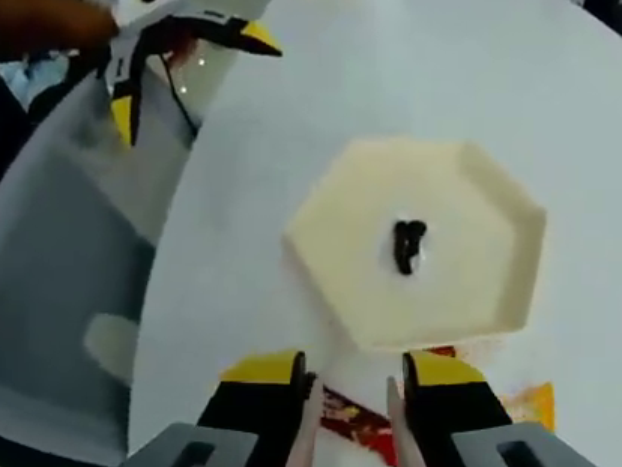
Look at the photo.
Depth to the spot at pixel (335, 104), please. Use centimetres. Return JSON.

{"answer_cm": 39.0}

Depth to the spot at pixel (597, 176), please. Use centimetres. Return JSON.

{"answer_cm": 26.8}

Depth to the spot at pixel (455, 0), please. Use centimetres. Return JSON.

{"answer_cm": 61.9}

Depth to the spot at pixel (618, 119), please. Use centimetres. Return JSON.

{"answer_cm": 31.6}

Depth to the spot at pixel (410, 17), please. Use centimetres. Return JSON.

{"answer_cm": 54.8}

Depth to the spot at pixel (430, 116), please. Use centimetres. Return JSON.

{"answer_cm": 35.6}

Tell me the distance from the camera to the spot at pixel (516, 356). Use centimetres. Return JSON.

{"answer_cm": 19.8}

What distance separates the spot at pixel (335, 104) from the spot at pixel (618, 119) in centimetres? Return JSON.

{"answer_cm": 48.0}

